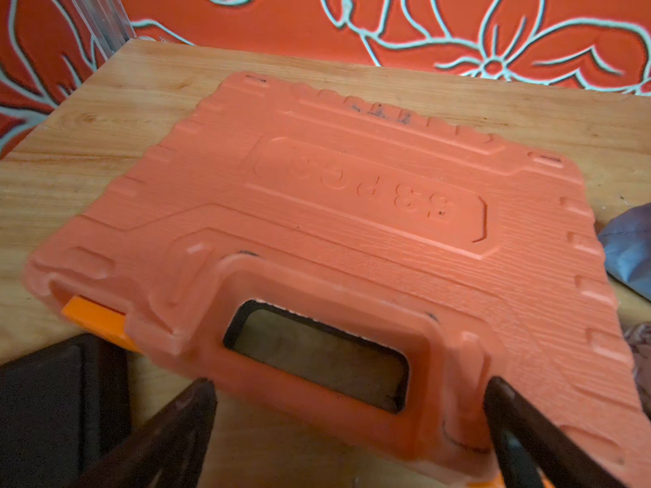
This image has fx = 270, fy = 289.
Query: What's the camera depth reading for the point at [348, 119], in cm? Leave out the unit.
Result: 18.5
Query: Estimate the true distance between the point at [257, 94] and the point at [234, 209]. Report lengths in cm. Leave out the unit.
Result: 10.0
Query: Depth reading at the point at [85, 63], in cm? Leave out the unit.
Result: 35.2
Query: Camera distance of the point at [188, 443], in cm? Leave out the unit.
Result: 8.9
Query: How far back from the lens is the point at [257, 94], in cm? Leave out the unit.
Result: 19.9
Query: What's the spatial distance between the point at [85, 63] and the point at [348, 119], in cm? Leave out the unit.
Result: 37.1
